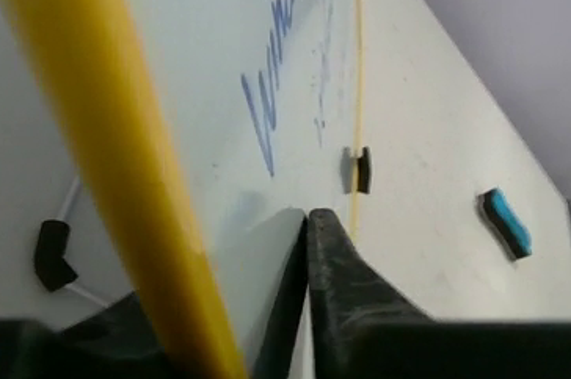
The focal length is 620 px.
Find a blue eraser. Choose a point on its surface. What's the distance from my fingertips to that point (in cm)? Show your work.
Where the fingertips would meet: at (281, 220), depth ≈ 14.9 cm
Blue eraser: at (491, 204), depth ≈ 59.5 cm
Forward = object depth − fingertip depth = 59.5 − 14.9 = 44.6 cm
Right of the fingertips ≈ 18.8 cm
Down from the fingertips ≈ 3.4 cm
Straight-line distance = √(forward² + right² + down²) = √(44.6² + 18.8² + 3.4²) = 48.5 cm
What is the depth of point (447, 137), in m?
0.627
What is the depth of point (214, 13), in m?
0.072
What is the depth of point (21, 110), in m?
0.243
